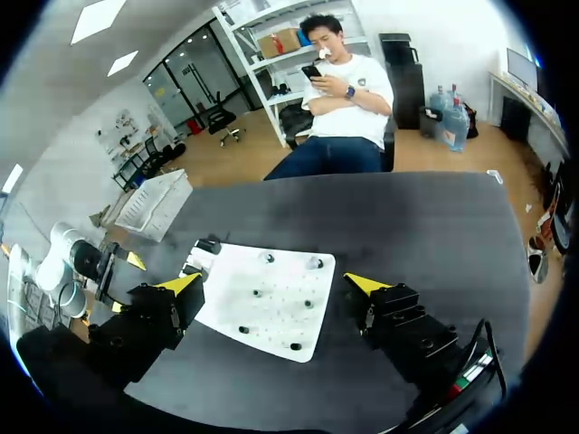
Q: Depth of the board at pixel x=263, y=316 from the viewer in centimeters? Roughly is fine.
A: 24 centimetres
Q: distance from the board at pixel x=263, y=316 to the spot at x=412, y=206 in centimeters? Roughly is fine.
A: 29 centimetres
Q: which of the spot at x=412, y=206 and the spot at x=422, y=240 does the camera see from farther away
A: the spot at x=412, y=206
Q: I'm trying to tell which is farther from the camera, the spot at x=195, y=216 or the spot at x=120, y=250.
A: the spot at x=195, y=216
